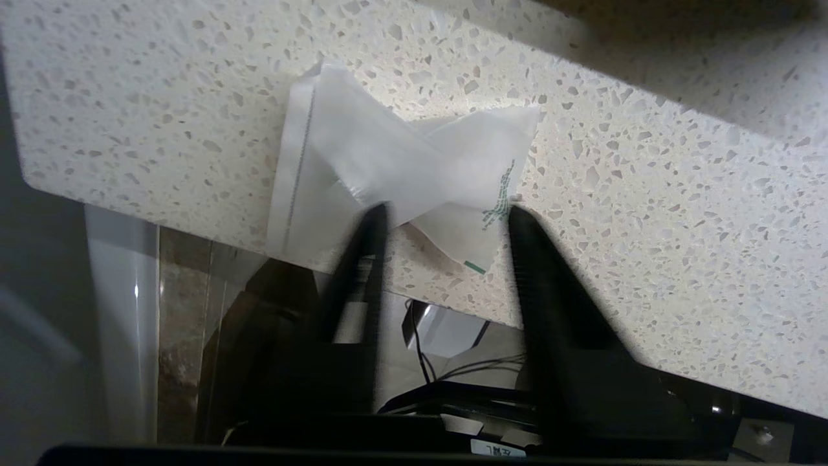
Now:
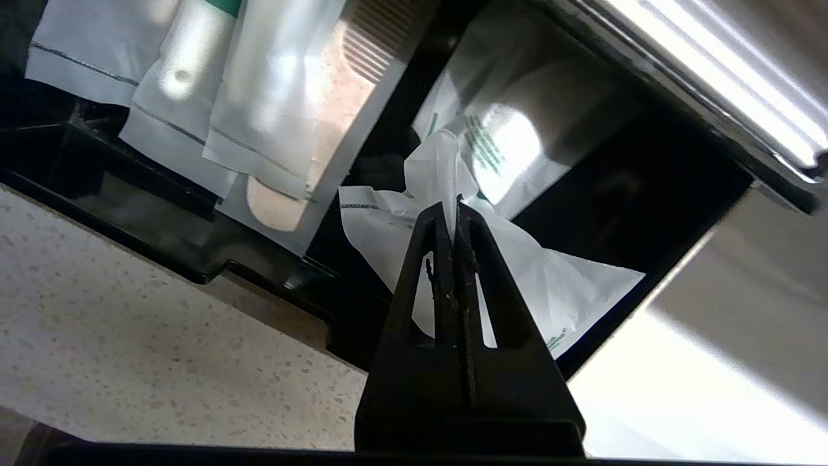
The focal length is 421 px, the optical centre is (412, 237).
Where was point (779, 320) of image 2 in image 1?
out of view
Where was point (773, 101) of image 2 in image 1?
out of view
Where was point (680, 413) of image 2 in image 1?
out of view
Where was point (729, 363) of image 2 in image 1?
out of view
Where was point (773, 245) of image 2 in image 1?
out of view
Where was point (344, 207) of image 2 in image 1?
moved
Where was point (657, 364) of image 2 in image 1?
out of view
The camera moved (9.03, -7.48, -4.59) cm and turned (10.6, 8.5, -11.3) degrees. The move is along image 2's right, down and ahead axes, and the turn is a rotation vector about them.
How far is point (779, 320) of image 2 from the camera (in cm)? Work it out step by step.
Same point in image 1: out of view, so can't triangulate
Depth ≈ 36.7 cm
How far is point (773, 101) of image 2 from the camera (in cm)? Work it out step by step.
Same point in image 1: out of view, so can't triangulate
Depth ≈ 10.8 cm
